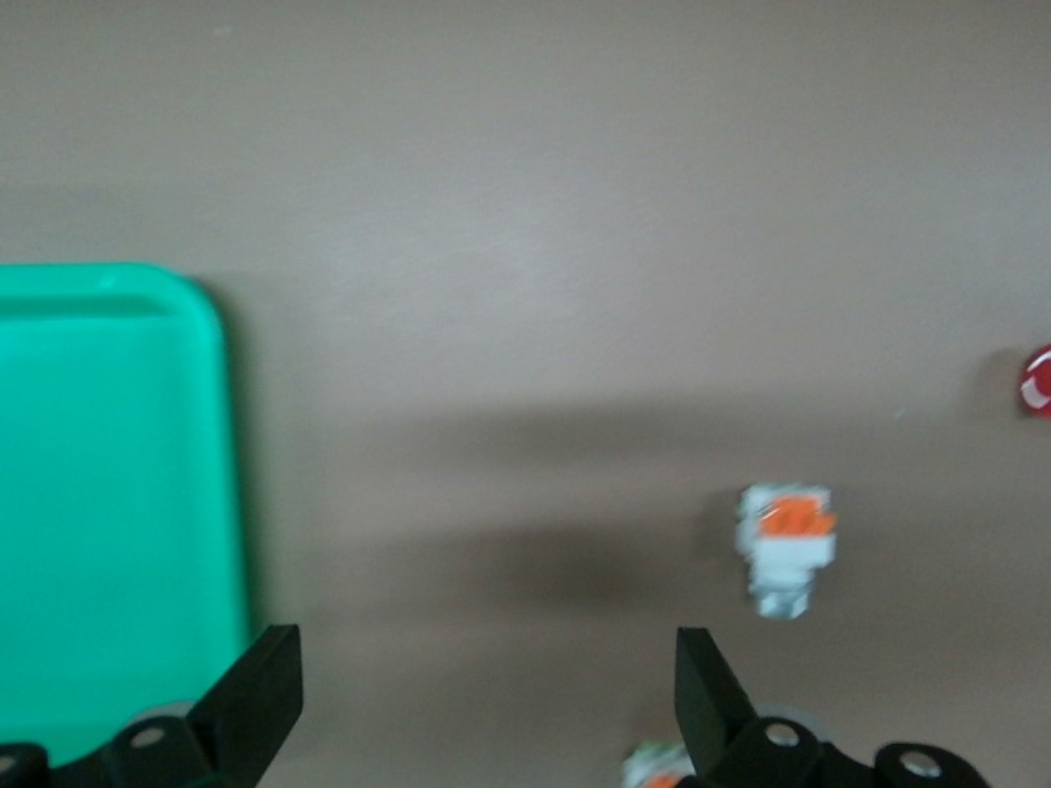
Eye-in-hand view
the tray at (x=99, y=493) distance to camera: 0.332 metres
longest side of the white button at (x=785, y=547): 0.066 metres
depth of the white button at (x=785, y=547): 0.309 metres
